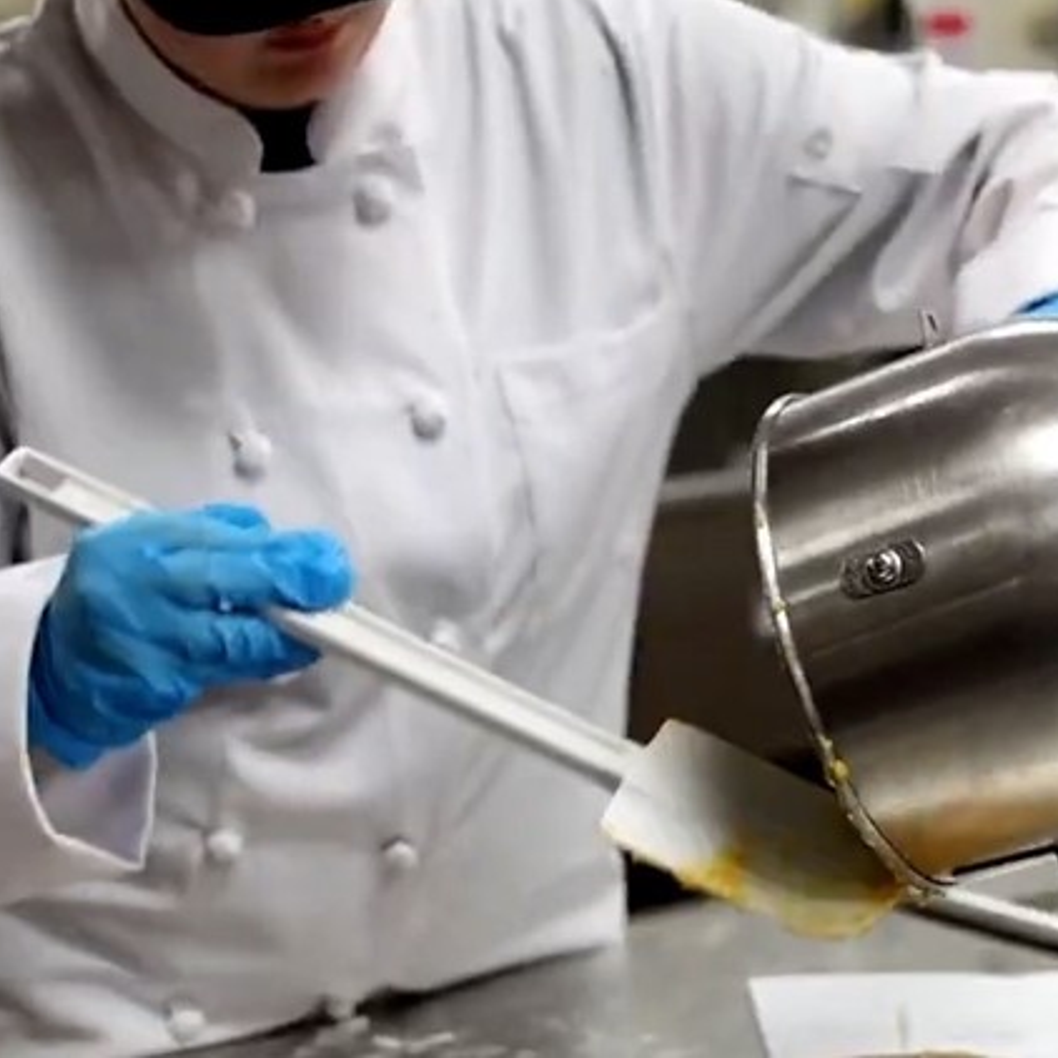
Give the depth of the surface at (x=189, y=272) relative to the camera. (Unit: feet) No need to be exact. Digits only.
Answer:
5
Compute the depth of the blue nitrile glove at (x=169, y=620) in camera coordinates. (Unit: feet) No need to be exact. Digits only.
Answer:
4
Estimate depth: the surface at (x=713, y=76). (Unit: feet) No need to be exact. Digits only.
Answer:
6
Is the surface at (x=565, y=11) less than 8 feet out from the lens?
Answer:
yes
